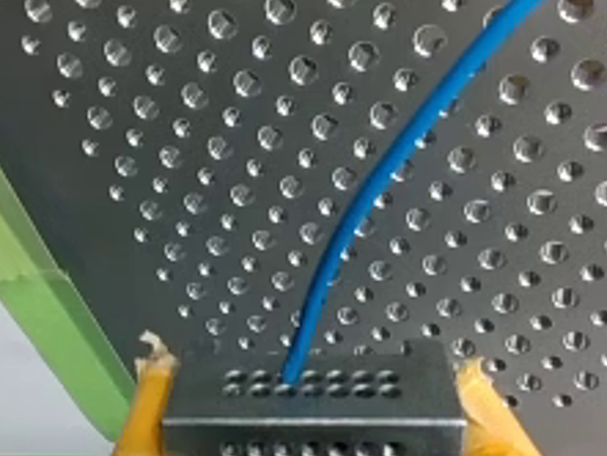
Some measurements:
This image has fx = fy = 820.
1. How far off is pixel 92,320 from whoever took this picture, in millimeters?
365 millimeters
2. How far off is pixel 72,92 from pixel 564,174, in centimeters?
16.6 centimeters
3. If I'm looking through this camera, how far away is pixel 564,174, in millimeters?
257 millimeters
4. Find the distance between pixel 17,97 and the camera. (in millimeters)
298 millimeters
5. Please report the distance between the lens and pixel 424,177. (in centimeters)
26.9 centimeters
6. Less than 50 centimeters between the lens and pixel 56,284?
yes
